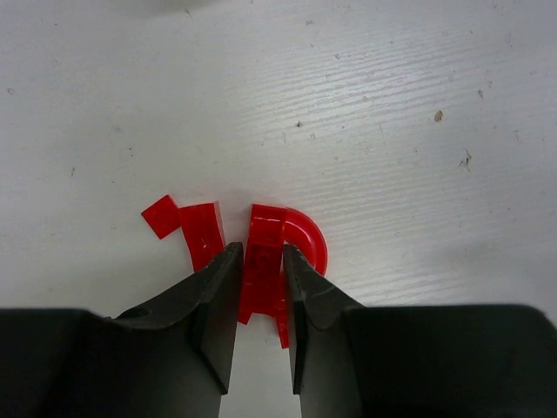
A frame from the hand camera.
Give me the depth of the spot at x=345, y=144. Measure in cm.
16.7 cm
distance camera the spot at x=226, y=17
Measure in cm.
15.9 cm
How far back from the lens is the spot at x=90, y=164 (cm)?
16.0 cm
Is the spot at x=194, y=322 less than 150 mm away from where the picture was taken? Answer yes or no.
yes
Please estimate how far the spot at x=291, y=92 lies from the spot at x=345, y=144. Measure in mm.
37 mm
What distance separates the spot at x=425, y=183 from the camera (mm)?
171 mm
